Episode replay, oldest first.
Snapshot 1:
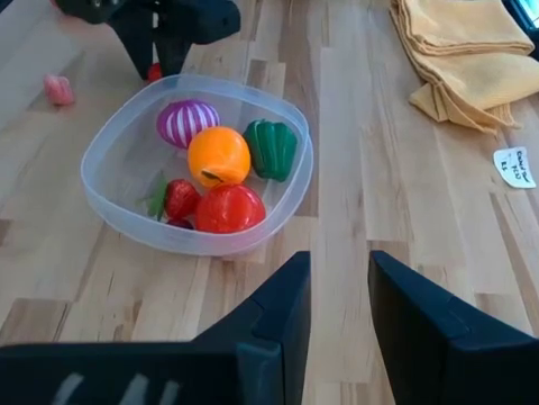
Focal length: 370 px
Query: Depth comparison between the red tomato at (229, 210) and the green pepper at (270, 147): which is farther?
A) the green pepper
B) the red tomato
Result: A)
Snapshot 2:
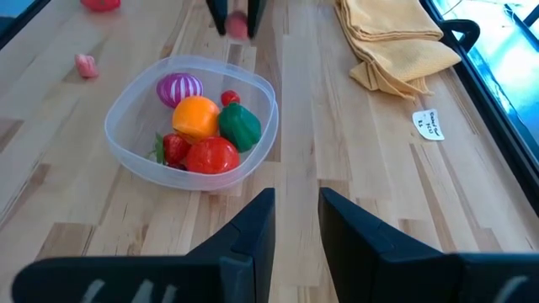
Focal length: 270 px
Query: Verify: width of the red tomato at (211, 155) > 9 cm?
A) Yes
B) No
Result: B)
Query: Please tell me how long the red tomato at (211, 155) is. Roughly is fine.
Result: 6 cm
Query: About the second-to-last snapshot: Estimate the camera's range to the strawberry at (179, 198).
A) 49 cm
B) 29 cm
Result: B)
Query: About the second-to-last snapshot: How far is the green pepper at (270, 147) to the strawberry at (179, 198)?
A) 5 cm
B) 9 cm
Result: B)
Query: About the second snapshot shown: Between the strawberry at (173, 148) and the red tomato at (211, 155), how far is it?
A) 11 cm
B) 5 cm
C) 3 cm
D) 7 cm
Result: B)
